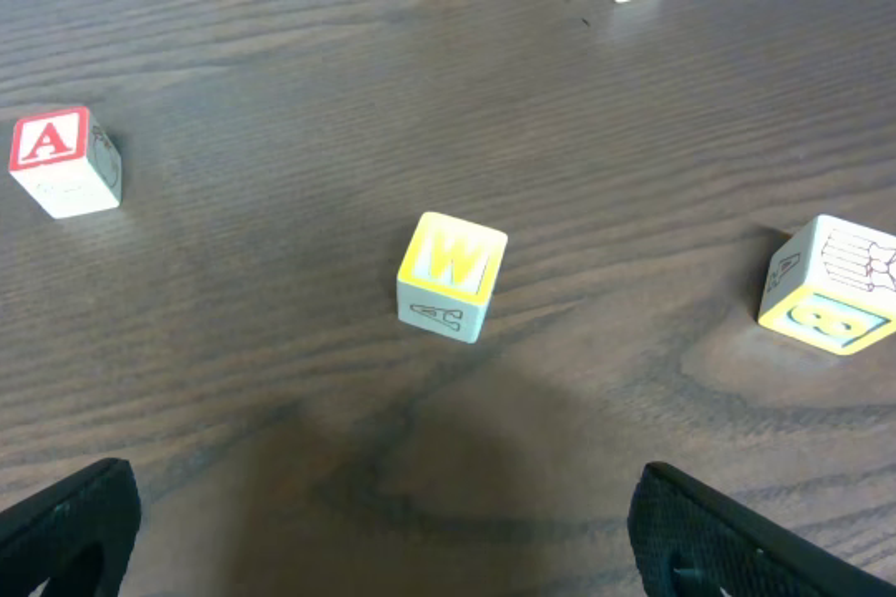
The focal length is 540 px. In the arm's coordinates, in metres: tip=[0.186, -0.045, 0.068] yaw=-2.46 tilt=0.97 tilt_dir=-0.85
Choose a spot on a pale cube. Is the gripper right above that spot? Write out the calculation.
Pale cube: pixel (833, 299)
Spot straight below the gripper: (388, 536)
Error right in the image ≈ 0.140 m
Error up in the image ≈ 0.064 m
Image right, in the arm's axes = (cos(yaw), sin(yaw)) = (cos(-2.46), sin(-2.46)) = (-0.777, -0.630)
Image up, in the arm's axes = (-sin(yaw), cos(yaw)) = (0.630, -0.777)
Move = error right * image right + error up * image up = 0.140 * (-0.777, -0.630) + 0.064 * (0.630, -0.777) = (-0.068, -0.138) m
New position = tip + move = (0.186, -0.045) + (-0.068, -0.138) = (0.118, -0.183) m
Distance to move = sqrt((-0.068)^2 + (-0.138)^2) = 0.154 m
Lined up (within 0.02 m)? 0.154 >= 0.02, so no
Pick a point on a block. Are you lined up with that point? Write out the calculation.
Block: pixel (447, 276)
Spot straight below the gripper: (388, 536)
Error right in the image ≈ 0.020 m
Error up in the image ≈ 0.074 m
Image right, in the arm's axes = (cos(yaw), sin(yaw)) = (cos(-2.46), sin(-2.46)) = (-0.777, -0.630)
Image up, in the arm's axes = (-sin(yaw), cos(yaw)) = (0.630, -0.777)
Move = error right * image right + error up * image up = 0.020 * (-0.777, -0.630) + 0.074 * (0.630, -0.777) = (0.031, -0.070) m
New position = tip + move = (0.186, -0.045) + (0.031, -0.070) = (0.217, -0.115) m
Distance to move = sqrt(0.031^2 + (-0.070)^2) = 0.077 m
Lined up (within 0.02 m)? 0.077 >= 0.02, so no
